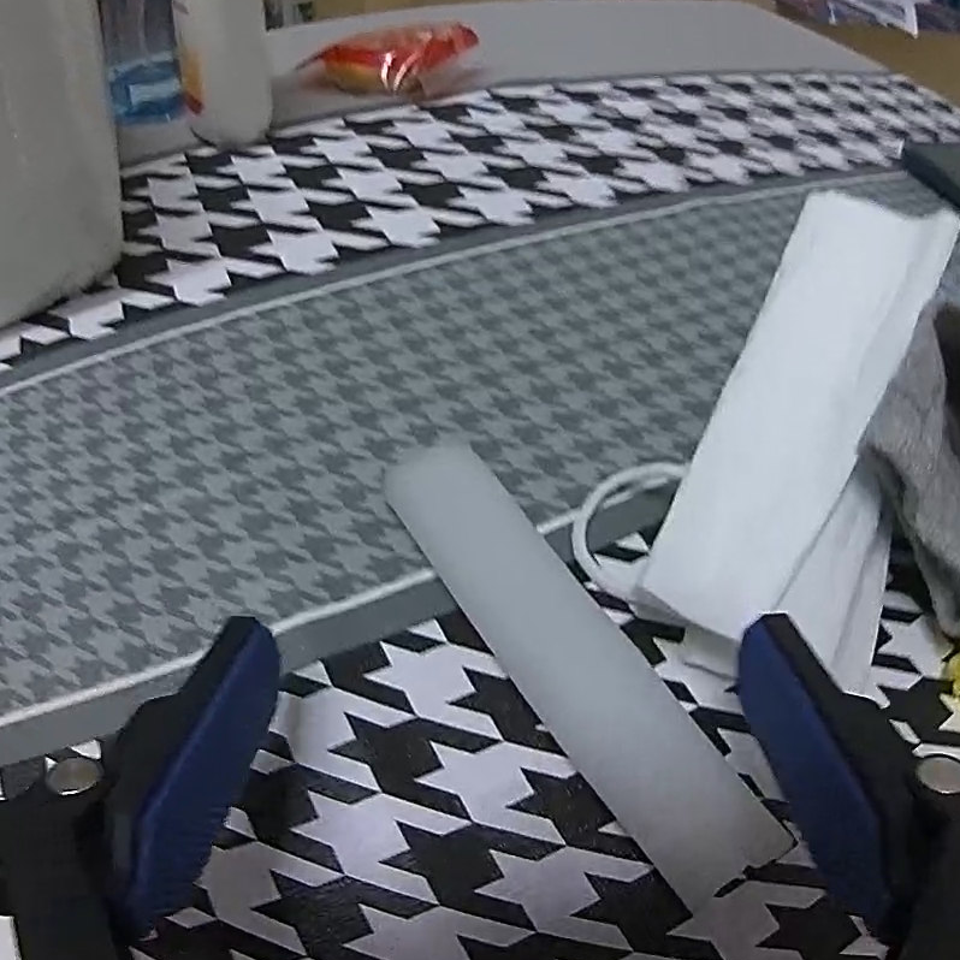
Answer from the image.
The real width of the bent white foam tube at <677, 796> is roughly 2 centimetres.
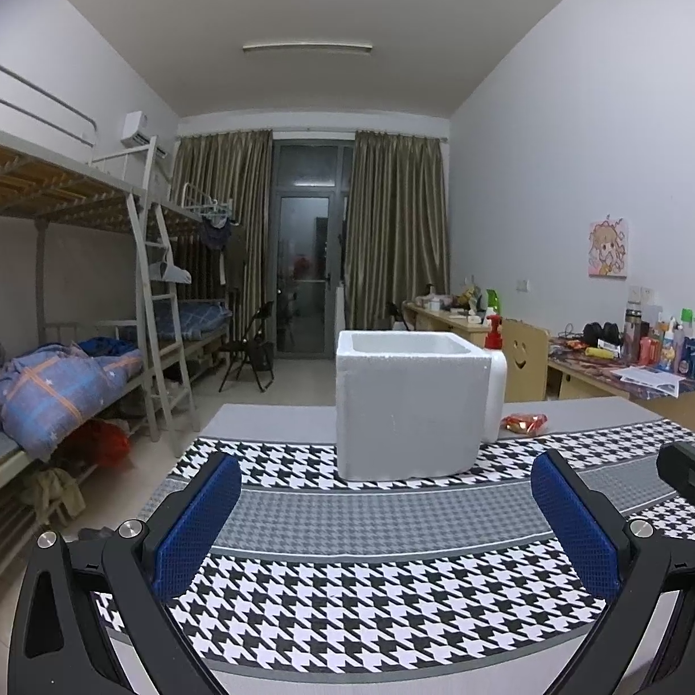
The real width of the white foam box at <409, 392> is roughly 18 centimetres.
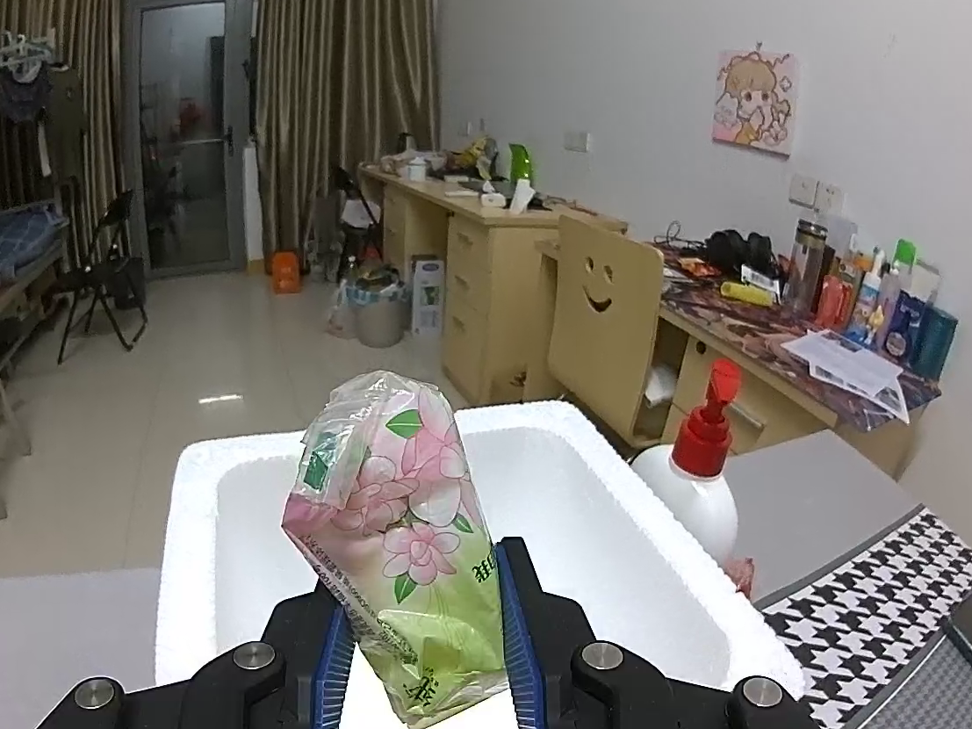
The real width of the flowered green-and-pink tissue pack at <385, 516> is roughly 3 centimetres.
